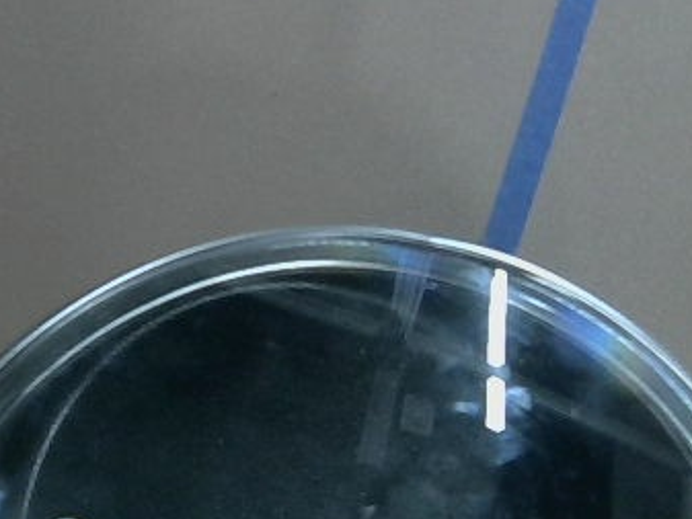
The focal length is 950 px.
(1) Tell me the distance between the camera and the point at <660, 68>. Use centimetres. Spell it out.
Solution: twenty-seven centimetres
(2) I'd like to know the distance between the point at <660, 68> and the point at <91, 64>. Use centimetres. Spell it out.
Solution: sixteen centimetres
(3) More than 10 centimetres between the camera and the point at <105, 13>? (yes/no)
Solution: yes
